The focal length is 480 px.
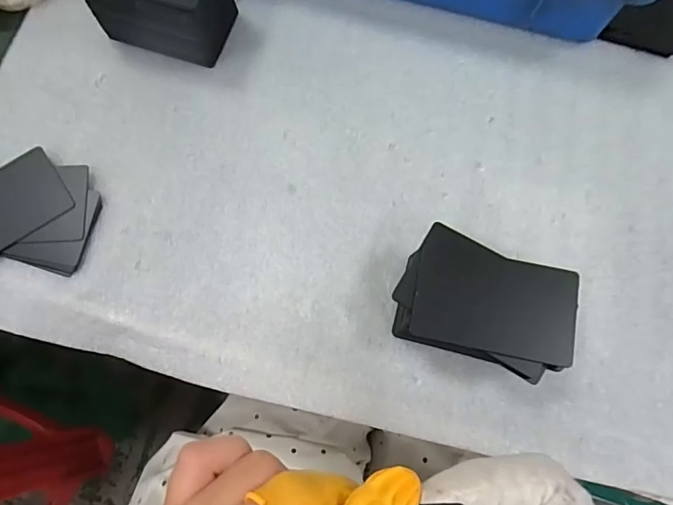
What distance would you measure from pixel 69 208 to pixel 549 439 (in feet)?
1.076

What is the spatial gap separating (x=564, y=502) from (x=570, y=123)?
0.275 metres

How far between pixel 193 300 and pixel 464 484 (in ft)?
0.656

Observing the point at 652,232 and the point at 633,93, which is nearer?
the point at 652,232

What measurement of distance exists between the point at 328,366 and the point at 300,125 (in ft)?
0.548

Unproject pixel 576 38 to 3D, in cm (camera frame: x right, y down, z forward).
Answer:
(16.4, -14.7, 35.8)

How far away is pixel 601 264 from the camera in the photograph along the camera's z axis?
1.037ft

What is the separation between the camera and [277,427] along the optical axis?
0.417 metres

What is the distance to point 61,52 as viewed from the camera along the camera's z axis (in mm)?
343

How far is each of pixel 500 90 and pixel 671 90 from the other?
0.118 m

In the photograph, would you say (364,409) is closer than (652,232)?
Yes

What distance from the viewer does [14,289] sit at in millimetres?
287

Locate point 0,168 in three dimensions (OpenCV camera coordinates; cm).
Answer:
(-22.3, -5.5, 30.0)

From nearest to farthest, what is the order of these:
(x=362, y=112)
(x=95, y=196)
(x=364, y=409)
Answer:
1. (x=364, y=409)
2. (x=95, y=196)
3. (x=362, y=112)

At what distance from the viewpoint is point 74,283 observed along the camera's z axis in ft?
0.959

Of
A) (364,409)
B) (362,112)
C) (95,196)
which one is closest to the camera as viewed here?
(364,409)

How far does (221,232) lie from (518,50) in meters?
0.251

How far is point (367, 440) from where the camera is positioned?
45.3 cm

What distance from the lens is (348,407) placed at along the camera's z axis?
0.907 feet

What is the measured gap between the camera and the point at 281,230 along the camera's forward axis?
1.022ft

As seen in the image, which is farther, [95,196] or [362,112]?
[362,112]

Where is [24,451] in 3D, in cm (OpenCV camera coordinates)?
(-47.4, 30.1, 66.4)

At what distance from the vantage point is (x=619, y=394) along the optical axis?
291 millimetres
